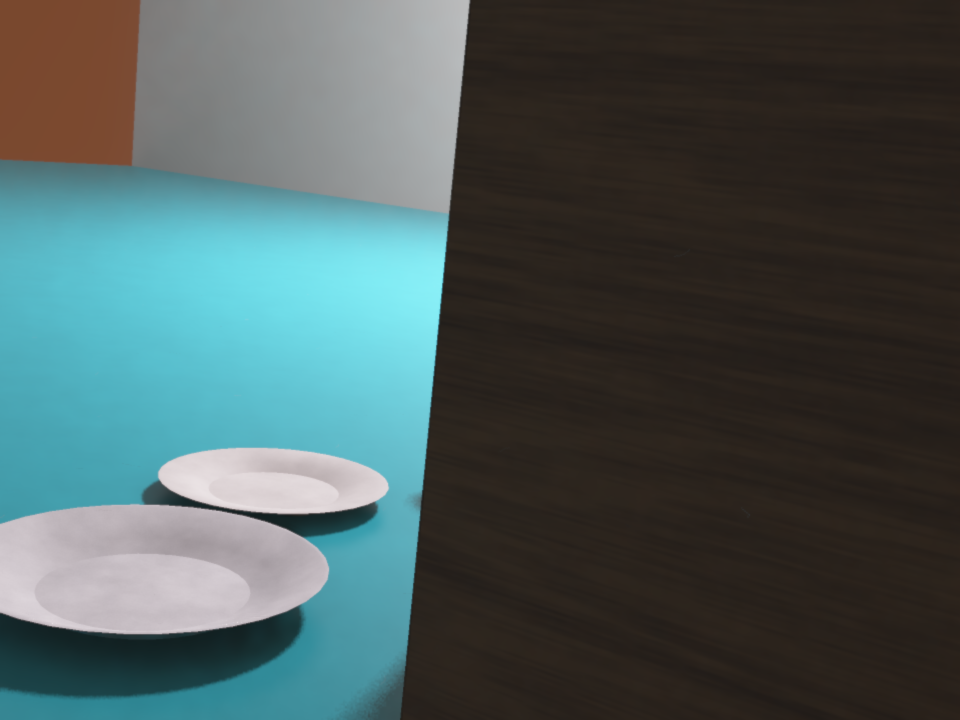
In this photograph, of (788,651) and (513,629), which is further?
(513,629)

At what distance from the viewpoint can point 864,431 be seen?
0.406 metres

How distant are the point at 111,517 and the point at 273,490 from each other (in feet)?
0.591

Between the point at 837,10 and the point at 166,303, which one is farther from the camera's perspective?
the point at 166,303

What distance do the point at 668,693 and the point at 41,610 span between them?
1.509 feet

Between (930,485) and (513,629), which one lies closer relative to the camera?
(930,485)

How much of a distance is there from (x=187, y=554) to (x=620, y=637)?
1.639ft

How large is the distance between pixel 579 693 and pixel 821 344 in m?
0.163

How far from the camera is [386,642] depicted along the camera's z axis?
787 mm

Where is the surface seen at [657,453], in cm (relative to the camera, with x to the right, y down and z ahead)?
(6.3, 3.3, 44.8)

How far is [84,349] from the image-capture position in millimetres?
1584

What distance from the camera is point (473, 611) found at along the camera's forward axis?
0.499 meters

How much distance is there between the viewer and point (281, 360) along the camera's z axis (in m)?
1.644

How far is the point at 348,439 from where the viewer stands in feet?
4.181

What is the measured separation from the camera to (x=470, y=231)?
48.3cm

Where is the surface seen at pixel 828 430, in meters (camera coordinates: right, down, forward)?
(0.114, 0.023, 0.413)

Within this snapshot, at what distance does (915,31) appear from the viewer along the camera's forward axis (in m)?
0.386

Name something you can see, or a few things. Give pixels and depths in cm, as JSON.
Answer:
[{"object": "plate", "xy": [273, 481], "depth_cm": 108.9}]
